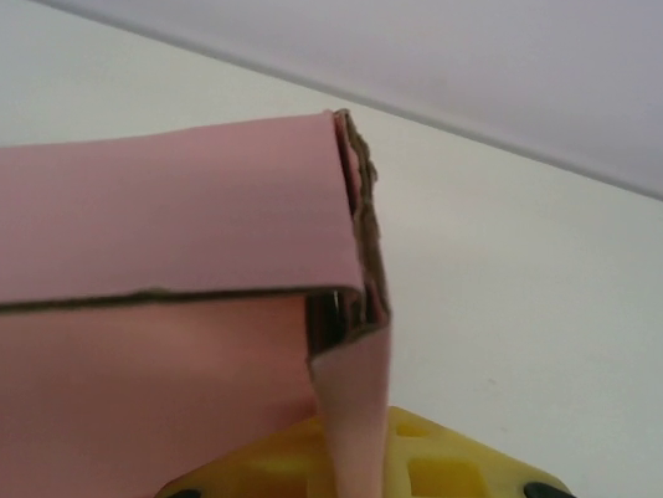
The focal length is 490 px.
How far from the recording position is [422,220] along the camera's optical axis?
15.33 inches

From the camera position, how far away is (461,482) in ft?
0.23

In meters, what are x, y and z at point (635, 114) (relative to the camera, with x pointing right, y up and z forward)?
(0.294, 0.130, 0.453)

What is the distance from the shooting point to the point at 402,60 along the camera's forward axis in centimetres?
44.5

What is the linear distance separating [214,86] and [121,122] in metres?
0.09

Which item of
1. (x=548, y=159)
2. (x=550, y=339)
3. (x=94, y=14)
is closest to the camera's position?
(x=550, y=339)

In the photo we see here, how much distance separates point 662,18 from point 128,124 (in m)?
0.44

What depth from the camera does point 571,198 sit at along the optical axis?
1.546 feet

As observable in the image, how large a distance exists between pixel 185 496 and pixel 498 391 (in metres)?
0.28

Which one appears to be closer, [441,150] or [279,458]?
[279,458]

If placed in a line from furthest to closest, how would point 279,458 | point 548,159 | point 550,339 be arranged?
1. point 548,159
2. point 550,339
3. point 279,458

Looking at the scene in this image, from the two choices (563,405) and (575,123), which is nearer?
(563,405)

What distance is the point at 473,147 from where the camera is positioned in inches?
18.83

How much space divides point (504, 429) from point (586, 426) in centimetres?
6.3

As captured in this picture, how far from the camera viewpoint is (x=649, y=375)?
1.153ft

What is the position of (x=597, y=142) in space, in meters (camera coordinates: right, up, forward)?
(0.272, 0.109, 0.480)

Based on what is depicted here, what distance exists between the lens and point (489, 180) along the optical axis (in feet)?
1.48

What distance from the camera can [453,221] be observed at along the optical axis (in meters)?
0.40

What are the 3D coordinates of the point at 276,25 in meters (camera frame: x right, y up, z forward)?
(-0.050, 0.203, 0.439)

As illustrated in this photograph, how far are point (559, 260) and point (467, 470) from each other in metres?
0.38

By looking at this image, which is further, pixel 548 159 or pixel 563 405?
pixel 548 159

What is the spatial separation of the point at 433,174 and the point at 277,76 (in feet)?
0.59

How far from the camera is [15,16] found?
1.347ft
